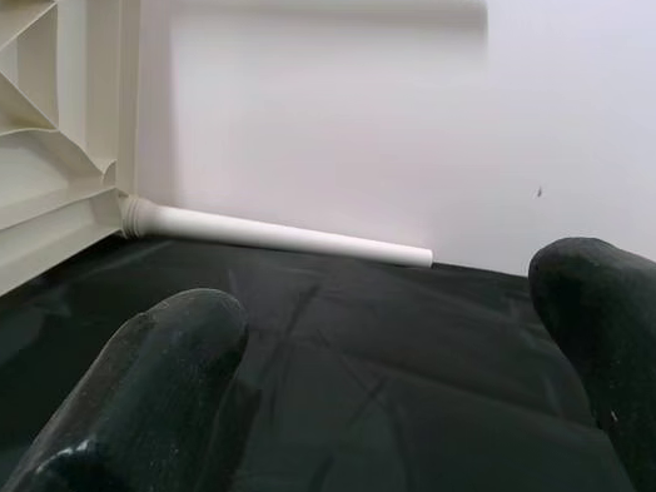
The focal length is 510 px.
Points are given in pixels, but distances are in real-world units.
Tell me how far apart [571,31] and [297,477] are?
1.858 feet

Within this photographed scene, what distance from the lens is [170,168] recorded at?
2.128ft

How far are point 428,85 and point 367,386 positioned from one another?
398mm

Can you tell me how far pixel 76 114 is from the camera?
18.04 inches

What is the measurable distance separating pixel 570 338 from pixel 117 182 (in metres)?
0.566

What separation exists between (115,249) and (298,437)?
13.69 inches

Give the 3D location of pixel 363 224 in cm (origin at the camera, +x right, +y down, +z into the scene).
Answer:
(4.5, -2.8, 64.0)

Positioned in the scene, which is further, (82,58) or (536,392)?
(82,58)

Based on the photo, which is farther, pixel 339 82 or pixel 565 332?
pixel 339 82

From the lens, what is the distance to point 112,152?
543 mm

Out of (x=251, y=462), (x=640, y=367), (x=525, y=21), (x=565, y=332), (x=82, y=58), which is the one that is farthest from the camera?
(x=525, y=21)

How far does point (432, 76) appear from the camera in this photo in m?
0.590

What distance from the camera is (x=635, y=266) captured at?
7.7 centimetres

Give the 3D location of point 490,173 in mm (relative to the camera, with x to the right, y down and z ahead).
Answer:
(199, -90, 614)

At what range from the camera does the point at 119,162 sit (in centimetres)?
56.7

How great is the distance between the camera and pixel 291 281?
510 mm

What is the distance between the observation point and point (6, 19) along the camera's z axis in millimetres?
347

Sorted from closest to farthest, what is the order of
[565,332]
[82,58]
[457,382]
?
[565,332], [457,382], [82,58]

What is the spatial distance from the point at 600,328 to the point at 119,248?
528 mm

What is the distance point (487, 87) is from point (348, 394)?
0.430m

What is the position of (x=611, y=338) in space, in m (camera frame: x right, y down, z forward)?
(0.042, 0.014, 0.074)

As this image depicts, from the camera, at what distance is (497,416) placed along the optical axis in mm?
314

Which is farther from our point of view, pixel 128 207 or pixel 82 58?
pixel 128 207
